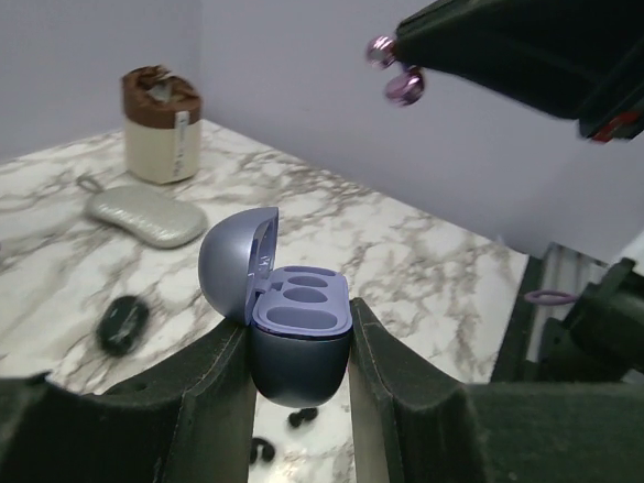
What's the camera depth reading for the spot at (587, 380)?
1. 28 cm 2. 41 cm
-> 2
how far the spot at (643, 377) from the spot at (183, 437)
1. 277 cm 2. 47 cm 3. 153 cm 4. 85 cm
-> 2
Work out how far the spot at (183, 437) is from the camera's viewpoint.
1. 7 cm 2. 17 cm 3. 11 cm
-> 1
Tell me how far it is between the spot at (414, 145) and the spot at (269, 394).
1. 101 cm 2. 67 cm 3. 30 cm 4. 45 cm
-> 2
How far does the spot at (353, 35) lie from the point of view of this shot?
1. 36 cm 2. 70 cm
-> 2
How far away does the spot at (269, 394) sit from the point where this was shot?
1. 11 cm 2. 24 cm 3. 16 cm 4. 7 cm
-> 1
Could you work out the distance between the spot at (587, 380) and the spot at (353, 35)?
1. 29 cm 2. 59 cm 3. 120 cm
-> 2
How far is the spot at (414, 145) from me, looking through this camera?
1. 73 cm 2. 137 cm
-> 1
